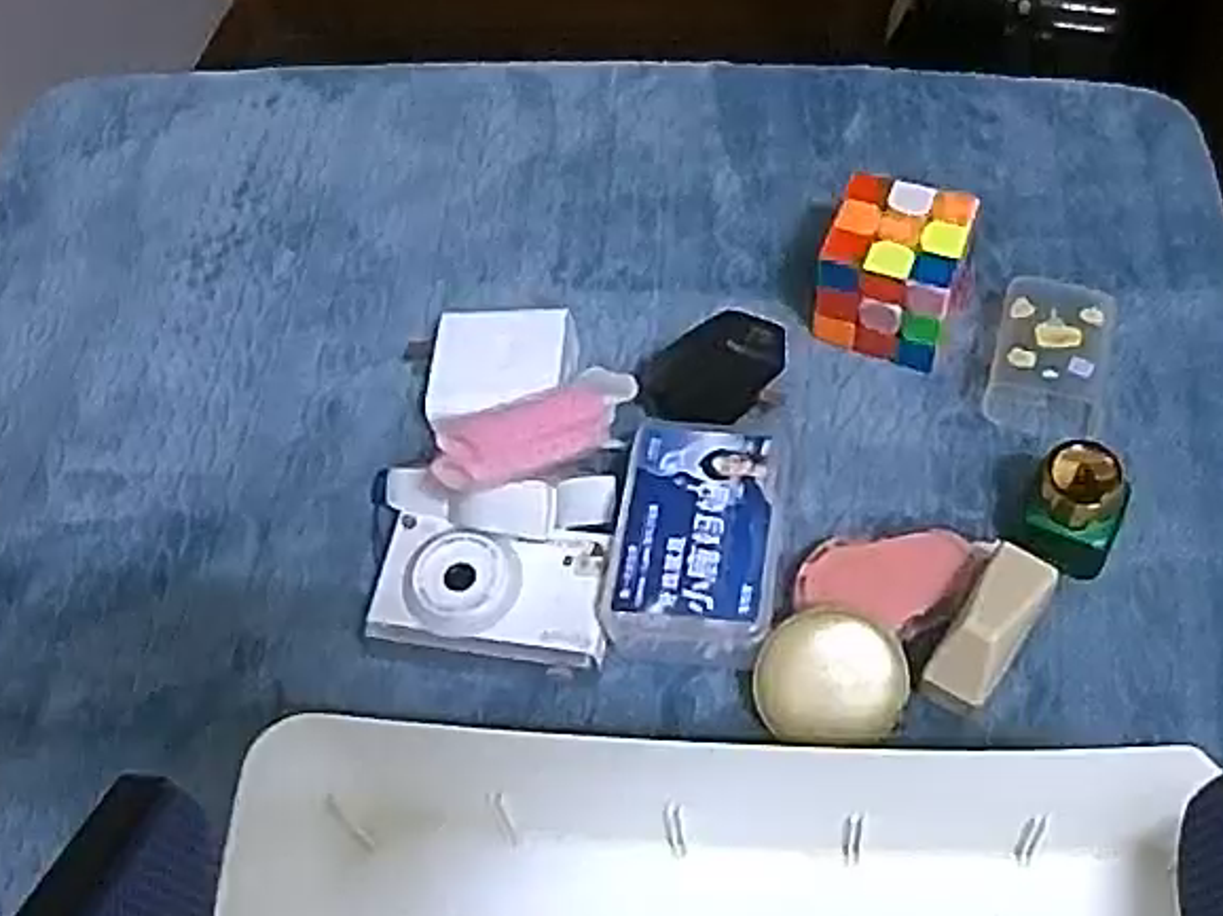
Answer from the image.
Q: How wide is the blue card box at (697, 542) where the fingers would close on it?
A: I'd say 0.055 m.
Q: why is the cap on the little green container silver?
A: It isn't silver, the cap is a shiny gold-brown.
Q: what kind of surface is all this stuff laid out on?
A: It's all on a soft, fuzzy blue cloth.
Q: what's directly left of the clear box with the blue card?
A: A flat white item that looks like a camera, with a round lens on its front.
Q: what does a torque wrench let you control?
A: How tightly a fastener is turned
